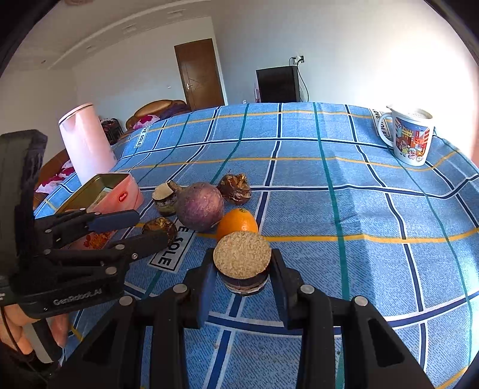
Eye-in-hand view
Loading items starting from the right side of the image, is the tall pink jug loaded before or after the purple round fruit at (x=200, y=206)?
after
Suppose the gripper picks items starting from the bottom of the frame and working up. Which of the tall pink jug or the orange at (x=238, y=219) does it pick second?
the tall pink jug
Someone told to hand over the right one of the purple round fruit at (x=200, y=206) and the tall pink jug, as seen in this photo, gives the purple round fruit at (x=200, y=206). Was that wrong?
no
